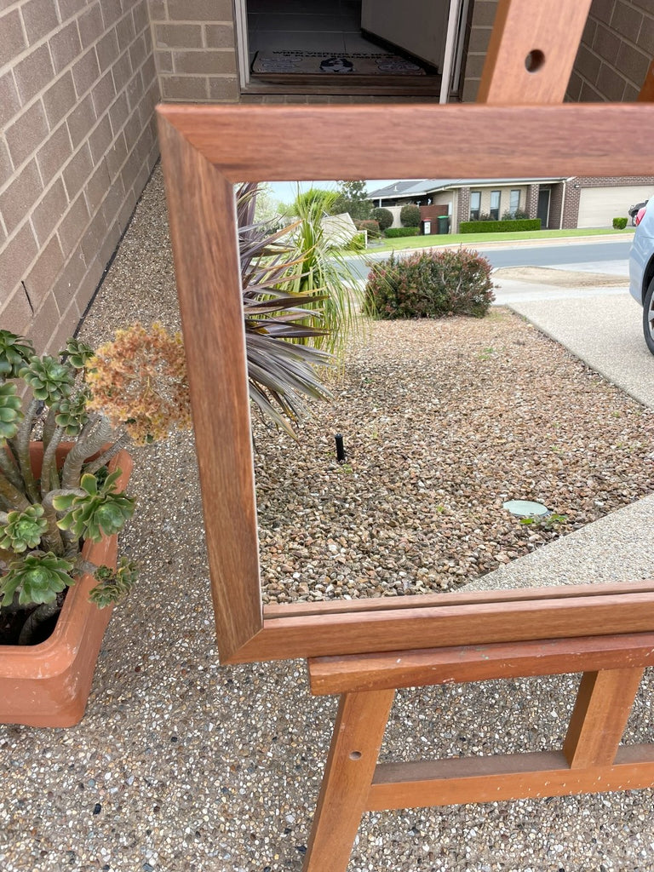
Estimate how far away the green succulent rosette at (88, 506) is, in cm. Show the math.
Endpoints: (52, 505), (134, 505)
Real size ≈ 12.0 cm
Size in pixels = 134 - 52 = 82 px
Focal length ≈ 650 px
Distance = focal length * real size / size in pixels = 650 * 12.0 / 82 = 95.1 cm
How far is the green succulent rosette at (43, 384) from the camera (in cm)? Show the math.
Endpoints: (34, 355), (63, 398)
Real size ≈ 8.0 cm
Size in pixels = sqrt((63 - 34)^2 + (398 - 355)^2) = 52 px
Distance = focal length * real size / size in pixels = 650 * 8.0 / 52 = 100.0 cm
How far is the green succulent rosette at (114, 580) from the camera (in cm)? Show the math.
Endpoints: (91, 600), (136, 563)
Real size ≈ 10.1 cm
Size in pixels = sqrt((136 - 91)^2 + (600 - 563)^2) = 58 px
Distance = focal length * real size / size in pixels = 650 * 10.1 / 58 = 113.2 cm
